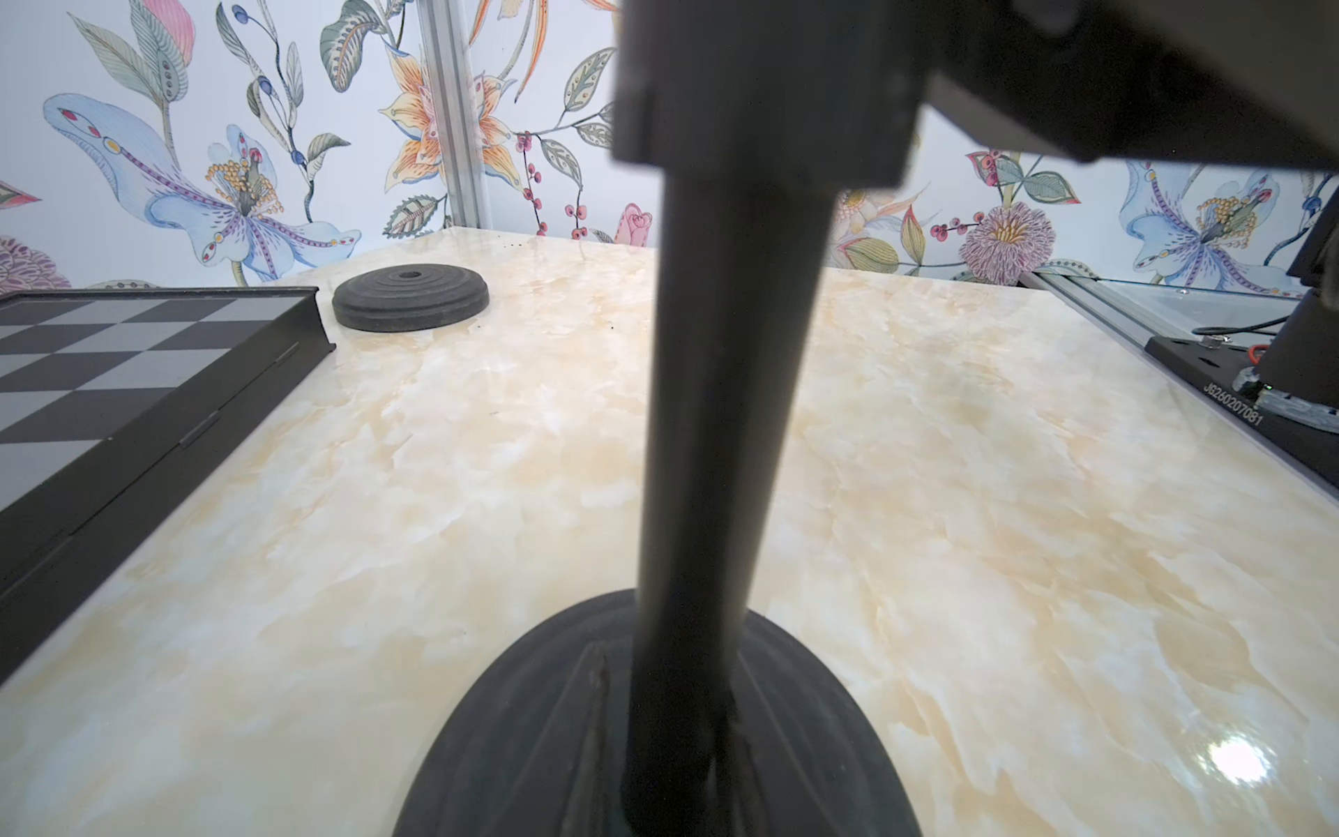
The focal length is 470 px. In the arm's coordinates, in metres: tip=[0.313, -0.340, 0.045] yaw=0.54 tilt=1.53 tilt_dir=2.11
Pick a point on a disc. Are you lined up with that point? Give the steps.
Disc: at (406, 298)
Going straight down, the gripper lands at: (658, 787)
Error right in the image ~ -0.188 m
Error up in the image ~ 0.279 m
Image right, in the arm's axes = (cos(yaw), sin(yaw)) = (cos(0.54), sin(0.54)) = (0.858, 0.514)
Image up, in the arm's axes = (-sin(yaw), cos(yaw)) = (-0.514, 0.858)
Move = error right * image right + error up * image up = -0.188 * (0.858, 0.514) + 0.279 * (-0.514, 0.858) = (-0.305, 0.143) m
New position = tip + move = (0.313, -0.340) + (-0.305, 0.143) = (0.008, -0.197) m
Distance to move = sqrt((-0.305)**2 + 0.143**2) = 0.337 m
Lined up (within 0.02 m)? 0.337 >= 0.02, so no
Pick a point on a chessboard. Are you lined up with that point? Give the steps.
Chessboard: at (141, 379)
Going straight down, the gripper lands at: (658, 787)
Error right in the image ~ -0.215 m
Error up in the image ~ 0.115 m
Image right, in the arm's axes = (cos(yaw), sin(yaw)) = (cos(0.54), sin(0.54)) = (0.858, 0.514)
Image up, in the arm's axes = (-sin(yaw), cos(yaw)) = (-0.514, 0.858)
Move = error right * image right + error up * image up = -0.215 * (0.858, 0.514) + 0.115 * (-0.514, 0.858) = (-0.244, -0.012) m
New position = tip + move = (0.313, -0.340) + (-0.244, -0.012) = (0.069, -0.352) m
Distance to move = sqrt((-0.244)**2 + (-0.012)**2) = 0.244 m
Lined up (within 0.02 m)? 0.244 >= 0.02, so no
